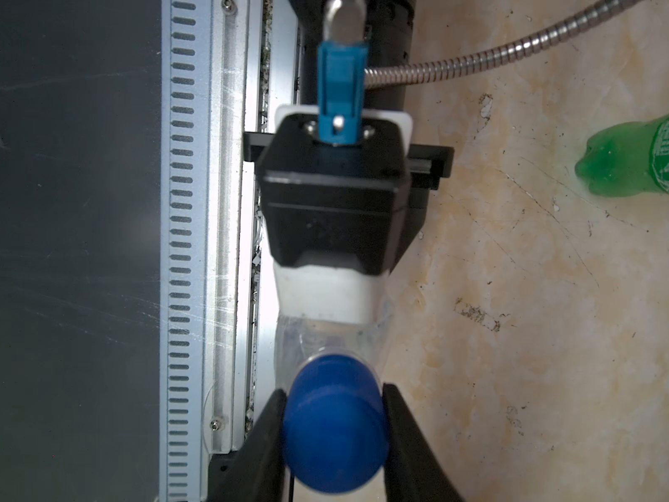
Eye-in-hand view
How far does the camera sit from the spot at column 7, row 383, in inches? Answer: Its depth is about 10.3 inches.
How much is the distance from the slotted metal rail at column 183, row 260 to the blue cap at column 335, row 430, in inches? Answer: 9.2 inches or so.
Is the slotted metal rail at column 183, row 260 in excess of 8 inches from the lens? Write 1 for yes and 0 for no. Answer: 1
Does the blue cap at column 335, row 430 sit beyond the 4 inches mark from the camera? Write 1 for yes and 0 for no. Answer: 0
